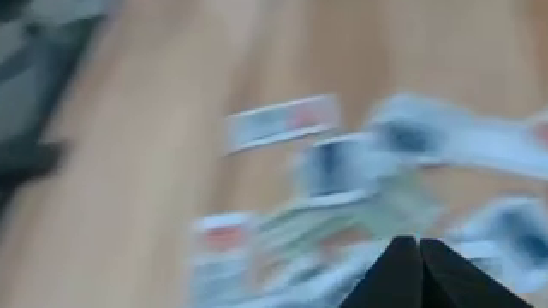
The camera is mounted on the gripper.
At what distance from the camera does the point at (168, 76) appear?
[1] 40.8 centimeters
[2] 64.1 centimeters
1
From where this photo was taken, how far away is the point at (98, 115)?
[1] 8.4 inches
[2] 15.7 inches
2
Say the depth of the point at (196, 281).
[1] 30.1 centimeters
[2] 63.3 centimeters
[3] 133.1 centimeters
1
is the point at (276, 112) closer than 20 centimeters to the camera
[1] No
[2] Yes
1
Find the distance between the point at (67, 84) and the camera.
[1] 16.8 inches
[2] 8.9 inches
1
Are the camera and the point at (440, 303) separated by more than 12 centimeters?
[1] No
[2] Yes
1
